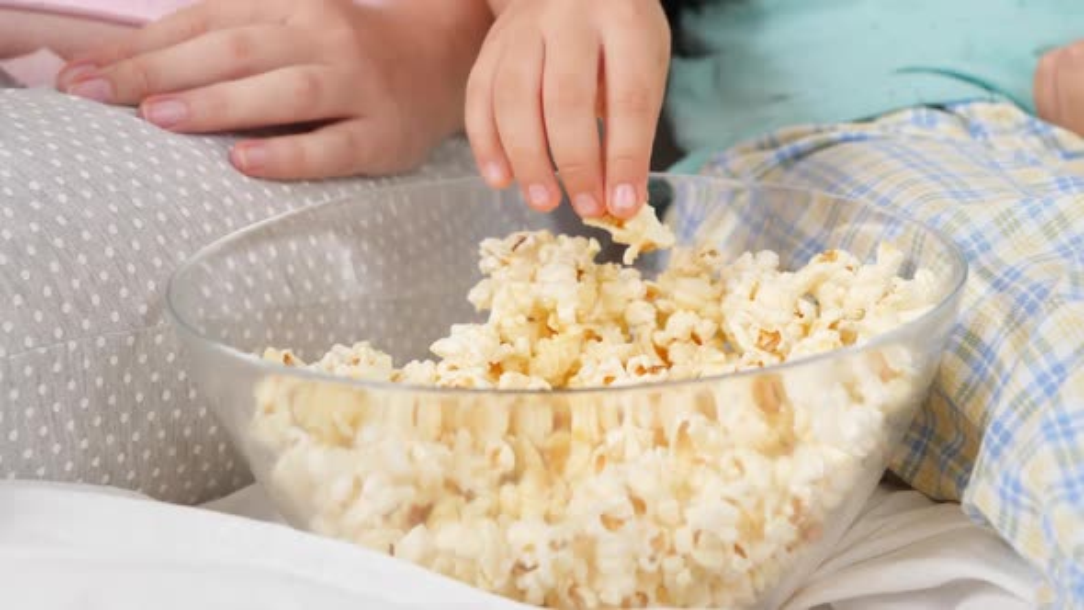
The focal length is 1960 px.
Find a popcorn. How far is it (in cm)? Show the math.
Pixel: (636, 232)
Edge pixels: (585, 223), (673, 239)
Span in pixels = √((673 - 585)² + (239 - 223)²) = 89 px
Real span ≈ 2.9 cm
Depth = focal length · real span / span in pixels = 1960 · 2.9 / 89 = 63.9 cm
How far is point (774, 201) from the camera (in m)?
0.692
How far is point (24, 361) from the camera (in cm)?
61.1
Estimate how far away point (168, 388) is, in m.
0.647
